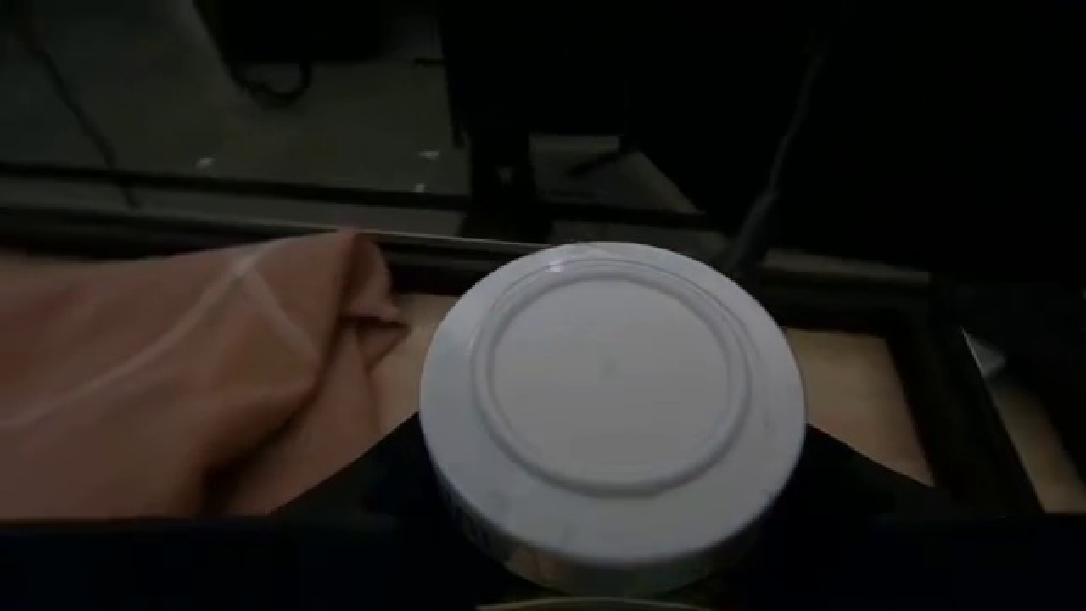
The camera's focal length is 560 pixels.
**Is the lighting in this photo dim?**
Yes, it's quite dim.

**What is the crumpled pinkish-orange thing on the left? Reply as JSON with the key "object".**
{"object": "cloth"}

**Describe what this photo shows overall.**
A dimly lit scene is viewed from above, with a round white lid in the foreground. A crumpled pinkish-orange cloth lies to the left on a pale surface with dark edges. The background is mostly dark, with black shapes and a few cables.

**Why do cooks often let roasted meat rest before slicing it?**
Resting helps the meat hold on to its juices when it is cut.

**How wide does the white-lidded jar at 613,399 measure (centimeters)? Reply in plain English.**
From the image, the width of the white-lidded jar at 613,399 is estimated at 4.9 cm.

